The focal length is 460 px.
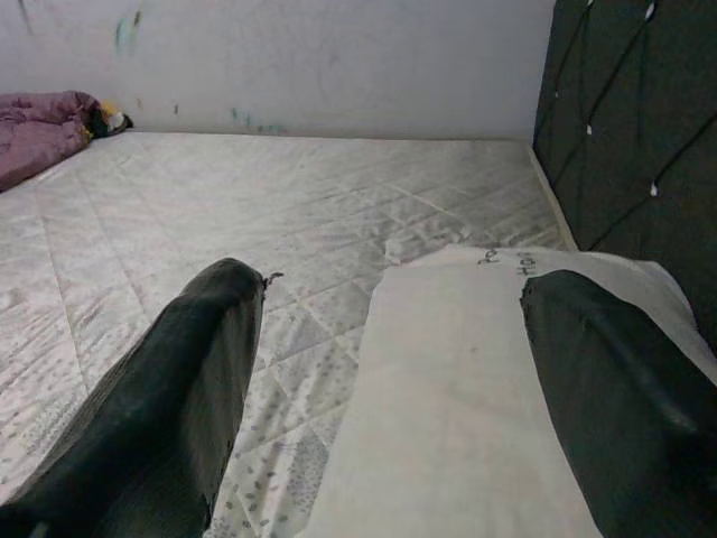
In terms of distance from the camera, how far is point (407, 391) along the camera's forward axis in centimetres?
36.4

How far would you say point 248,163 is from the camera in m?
1.152

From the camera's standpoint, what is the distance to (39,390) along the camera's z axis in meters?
0.554

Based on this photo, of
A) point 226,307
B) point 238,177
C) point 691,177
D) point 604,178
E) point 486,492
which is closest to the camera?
point 226,307

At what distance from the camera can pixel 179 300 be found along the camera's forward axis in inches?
2.99

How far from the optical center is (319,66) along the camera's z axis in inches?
48.23

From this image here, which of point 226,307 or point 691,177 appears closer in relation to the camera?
point 226,307

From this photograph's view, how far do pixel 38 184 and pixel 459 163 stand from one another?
1.010m

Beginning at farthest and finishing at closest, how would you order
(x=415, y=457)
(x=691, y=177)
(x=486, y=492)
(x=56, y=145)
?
(x=56, y=145) → (x=691, y=177) → (x=415, y=457) → (x=486, y=492)

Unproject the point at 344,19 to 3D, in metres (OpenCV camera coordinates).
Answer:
(-0.042, -0.617, 1.154)

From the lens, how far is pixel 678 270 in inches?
18.53

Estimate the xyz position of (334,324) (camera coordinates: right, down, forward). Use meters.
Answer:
(-0.037, 0.085, 0.641)

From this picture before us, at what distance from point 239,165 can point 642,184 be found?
88.2 cm

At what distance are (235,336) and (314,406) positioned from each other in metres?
0.471

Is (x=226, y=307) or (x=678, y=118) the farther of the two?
(x=678, y=118)

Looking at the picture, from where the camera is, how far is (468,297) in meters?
0.443

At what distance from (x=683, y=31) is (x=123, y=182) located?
3.556 ft

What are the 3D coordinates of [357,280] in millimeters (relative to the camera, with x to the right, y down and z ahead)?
(-4, 27, 726)

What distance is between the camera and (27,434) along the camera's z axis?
502 millimetres

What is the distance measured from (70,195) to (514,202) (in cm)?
97.3

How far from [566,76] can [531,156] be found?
21.8 centimetres

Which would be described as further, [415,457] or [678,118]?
[678,118]

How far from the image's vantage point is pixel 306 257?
78.4 cm
